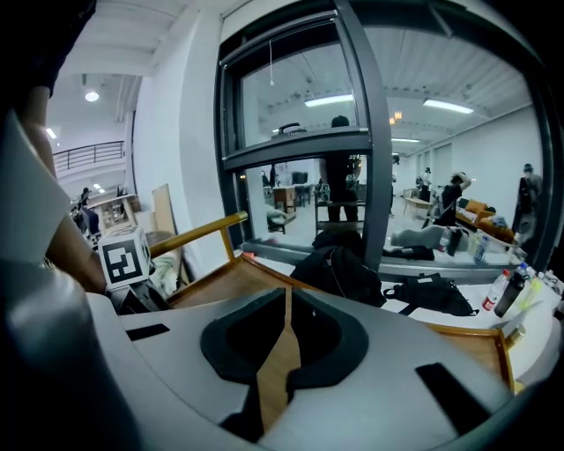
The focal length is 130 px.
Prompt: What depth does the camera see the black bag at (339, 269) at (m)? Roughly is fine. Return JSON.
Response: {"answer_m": 0.54}

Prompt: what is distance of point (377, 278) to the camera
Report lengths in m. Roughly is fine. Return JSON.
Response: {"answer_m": 0.53}

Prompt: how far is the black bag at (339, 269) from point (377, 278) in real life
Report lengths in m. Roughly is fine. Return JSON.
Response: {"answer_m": 0.20}

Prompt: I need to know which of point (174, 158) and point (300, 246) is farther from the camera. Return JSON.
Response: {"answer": "point (300, 246)"}

